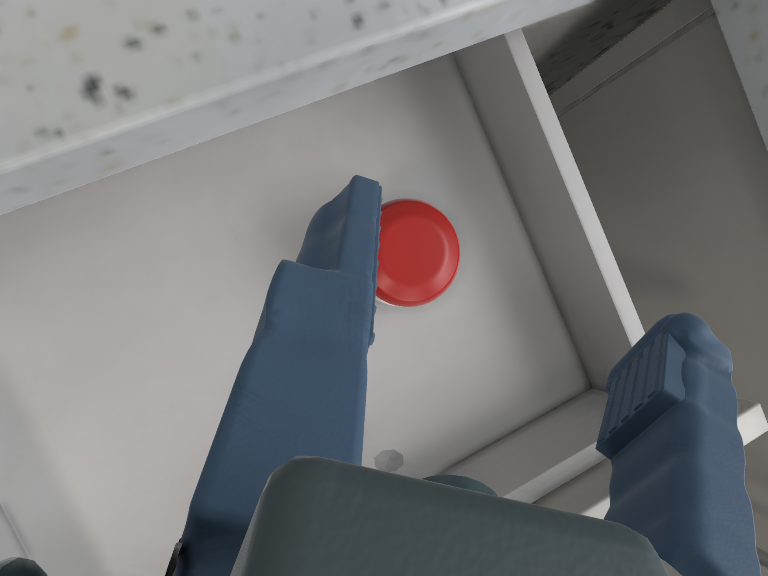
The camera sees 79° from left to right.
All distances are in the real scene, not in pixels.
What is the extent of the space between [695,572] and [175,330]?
0.911 feet

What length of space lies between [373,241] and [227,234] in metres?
0.21

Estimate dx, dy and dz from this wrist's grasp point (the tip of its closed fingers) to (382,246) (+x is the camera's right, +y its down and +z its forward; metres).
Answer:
(0.004, -0.003, 0.101)

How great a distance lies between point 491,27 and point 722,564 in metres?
0.22

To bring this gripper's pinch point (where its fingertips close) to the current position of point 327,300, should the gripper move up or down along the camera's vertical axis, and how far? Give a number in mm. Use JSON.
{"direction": "down", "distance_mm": 22}

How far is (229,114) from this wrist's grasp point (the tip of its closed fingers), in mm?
84

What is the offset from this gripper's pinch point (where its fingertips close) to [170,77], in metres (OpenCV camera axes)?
(-0.071, -0.055, 0.015)

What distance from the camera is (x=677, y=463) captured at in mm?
95

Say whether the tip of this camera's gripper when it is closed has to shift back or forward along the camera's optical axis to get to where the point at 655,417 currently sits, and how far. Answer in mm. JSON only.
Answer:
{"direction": "back", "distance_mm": 34}

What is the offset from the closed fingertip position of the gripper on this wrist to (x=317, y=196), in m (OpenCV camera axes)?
(-0.039, -0.041, 0.157)

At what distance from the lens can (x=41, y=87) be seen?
0.16m

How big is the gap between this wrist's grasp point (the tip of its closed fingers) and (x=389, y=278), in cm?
10.4

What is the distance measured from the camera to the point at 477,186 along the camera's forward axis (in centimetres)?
32.9

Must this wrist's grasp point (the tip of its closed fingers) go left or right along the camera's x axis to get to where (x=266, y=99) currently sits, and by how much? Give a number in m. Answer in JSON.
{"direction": "left", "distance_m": 0.043}

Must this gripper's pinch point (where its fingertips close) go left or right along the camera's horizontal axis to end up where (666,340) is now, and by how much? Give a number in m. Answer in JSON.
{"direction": "right", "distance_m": 0.085}

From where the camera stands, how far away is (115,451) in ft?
0.91

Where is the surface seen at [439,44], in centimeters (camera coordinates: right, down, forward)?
(2.5, -11.0, 20.9)

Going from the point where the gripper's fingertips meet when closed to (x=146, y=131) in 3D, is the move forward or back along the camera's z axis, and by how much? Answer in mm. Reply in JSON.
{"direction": "forward", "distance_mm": 21}

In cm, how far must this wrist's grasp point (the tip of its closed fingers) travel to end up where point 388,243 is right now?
10.2

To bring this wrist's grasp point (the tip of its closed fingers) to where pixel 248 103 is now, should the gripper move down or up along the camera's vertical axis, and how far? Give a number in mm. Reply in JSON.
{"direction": "up", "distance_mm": 54}
